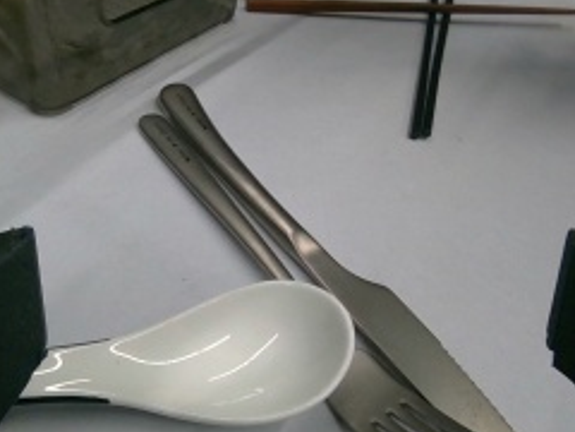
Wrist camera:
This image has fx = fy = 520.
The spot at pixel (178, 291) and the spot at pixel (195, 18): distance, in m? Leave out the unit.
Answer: 0.171
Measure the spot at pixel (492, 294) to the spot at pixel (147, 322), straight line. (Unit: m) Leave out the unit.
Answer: 0.128
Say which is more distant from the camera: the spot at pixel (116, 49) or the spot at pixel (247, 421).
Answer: spot at pixel (116, 49)
